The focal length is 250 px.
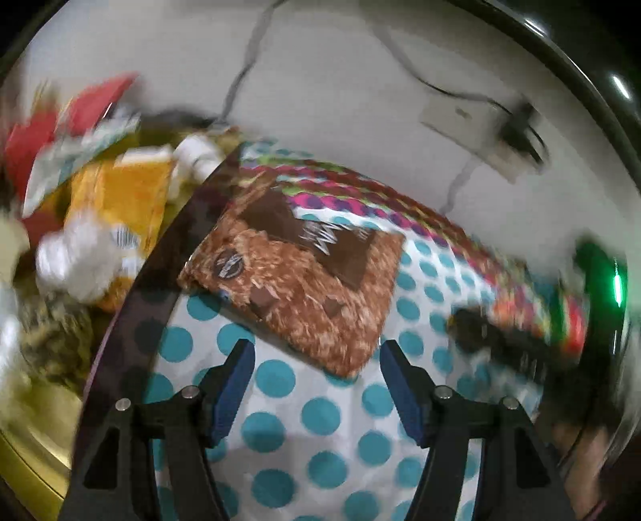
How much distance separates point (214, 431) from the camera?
2.44 inches

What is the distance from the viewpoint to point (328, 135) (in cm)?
32.8

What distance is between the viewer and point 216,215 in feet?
0.64

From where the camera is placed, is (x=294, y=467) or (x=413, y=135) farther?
(x=413, y=135)

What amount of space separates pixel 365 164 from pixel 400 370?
0.33 m

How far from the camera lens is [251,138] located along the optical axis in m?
0.34

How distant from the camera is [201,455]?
0.154 feet

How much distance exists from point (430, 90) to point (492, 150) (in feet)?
0.39

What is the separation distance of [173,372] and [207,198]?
0.12 meters

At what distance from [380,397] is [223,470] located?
10.8 centimetres

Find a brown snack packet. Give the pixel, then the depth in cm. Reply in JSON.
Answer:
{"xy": [304, 280], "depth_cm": 14.3}

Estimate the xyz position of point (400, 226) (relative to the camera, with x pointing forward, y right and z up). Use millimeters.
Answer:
(284, 102, 62)

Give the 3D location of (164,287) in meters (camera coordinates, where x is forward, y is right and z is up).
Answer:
(0.125, -0.089, -0.006)

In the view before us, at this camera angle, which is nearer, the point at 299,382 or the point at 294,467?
the point at 294,467

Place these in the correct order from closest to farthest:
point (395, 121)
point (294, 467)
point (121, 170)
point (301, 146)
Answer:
1. point (294, 467)
2. point (121, 170)
3. point (395, 121)
4. point (301, 146)

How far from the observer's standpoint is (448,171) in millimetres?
302

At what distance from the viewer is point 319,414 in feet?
0.43

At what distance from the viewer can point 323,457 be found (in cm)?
11.3
